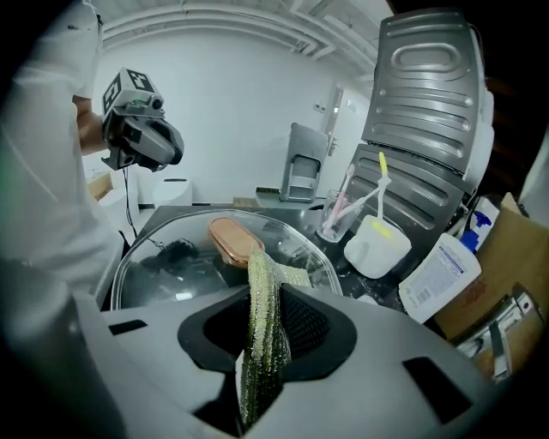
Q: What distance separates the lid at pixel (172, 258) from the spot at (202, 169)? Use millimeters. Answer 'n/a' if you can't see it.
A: 1824 millimeters.
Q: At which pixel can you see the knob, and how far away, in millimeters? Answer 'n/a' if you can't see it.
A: (233, 241), 117 millimeters
